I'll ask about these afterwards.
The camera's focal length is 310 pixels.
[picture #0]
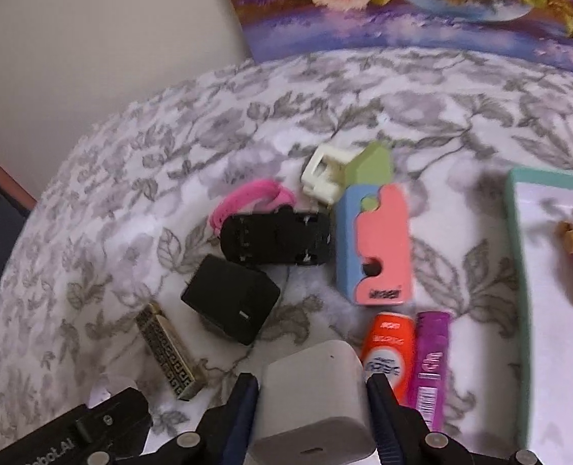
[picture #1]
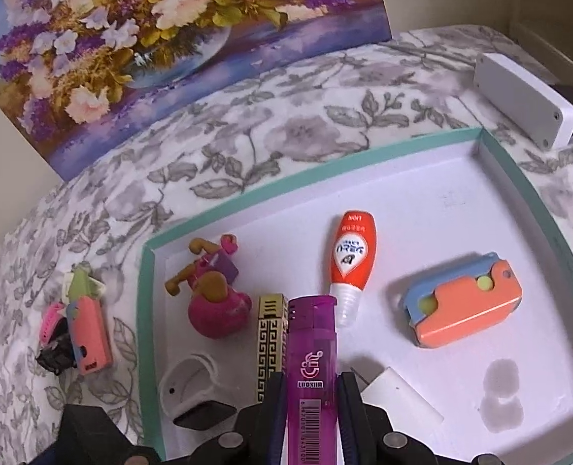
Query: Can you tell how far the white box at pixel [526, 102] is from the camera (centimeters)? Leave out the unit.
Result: 20.2
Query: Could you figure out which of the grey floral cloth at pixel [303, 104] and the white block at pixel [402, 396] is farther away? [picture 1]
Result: grey floral cloth
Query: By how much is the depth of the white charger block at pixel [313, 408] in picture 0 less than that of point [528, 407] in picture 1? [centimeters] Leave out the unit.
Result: 3.2
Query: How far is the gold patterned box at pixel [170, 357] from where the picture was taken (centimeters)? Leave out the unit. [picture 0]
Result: 18.6
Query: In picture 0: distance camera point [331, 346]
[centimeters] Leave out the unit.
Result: 10.7
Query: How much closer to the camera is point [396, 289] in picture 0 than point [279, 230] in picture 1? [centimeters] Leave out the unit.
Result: 8.2
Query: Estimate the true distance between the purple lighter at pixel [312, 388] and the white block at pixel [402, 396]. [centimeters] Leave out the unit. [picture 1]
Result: 5.5
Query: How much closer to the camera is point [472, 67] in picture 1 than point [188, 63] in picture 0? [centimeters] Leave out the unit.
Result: 21.9
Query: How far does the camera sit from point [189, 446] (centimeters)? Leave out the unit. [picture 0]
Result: 6.4
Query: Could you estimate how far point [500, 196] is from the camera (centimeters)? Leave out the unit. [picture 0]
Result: 18.6
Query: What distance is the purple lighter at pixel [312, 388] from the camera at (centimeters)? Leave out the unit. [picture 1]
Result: 10.7
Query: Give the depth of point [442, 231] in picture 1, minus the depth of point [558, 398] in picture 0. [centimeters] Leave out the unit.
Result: 9.4
